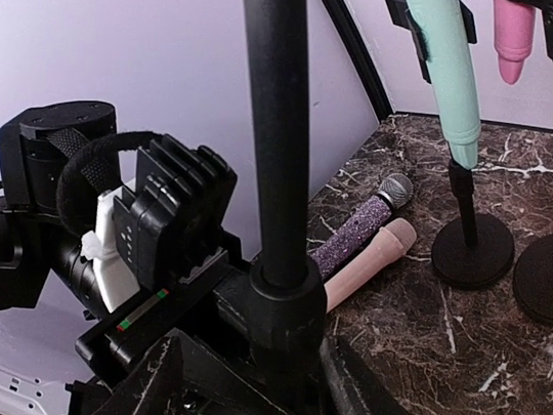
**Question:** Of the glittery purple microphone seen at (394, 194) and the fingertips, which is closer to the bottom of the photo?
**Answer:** the fingertips

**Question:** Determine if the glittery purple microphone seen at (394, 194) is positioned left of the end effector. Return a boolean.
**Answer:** false

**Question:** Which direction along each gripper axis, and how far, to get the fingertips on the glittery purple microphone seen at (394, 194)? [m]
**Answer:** right by 0.208 m, down by 0.143 m, forward by 0.358 m

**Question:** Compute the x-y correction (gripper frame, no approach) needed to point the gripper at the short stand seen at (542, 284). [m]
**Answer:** right by 0.308 m, down by 0.132 m

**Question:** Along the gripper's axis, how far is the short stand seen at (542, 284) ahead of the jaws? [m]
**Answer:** 0.132 m

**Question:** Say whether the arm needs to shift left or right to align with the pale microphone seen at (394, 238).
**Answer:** right

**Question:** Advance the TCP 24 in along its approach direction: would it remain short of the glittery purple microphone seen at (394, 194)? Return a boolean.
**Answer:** false

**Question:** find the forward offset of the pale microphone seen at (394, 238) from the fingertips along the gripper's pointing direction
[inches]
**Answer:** 10.8 in

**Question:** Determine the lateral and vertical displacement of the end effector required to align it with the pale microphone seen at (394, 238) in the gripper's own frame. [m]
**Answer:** right by 0.180 m, down by 0.161 m

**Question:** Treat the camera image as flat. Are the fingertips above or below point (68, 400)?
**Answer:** above

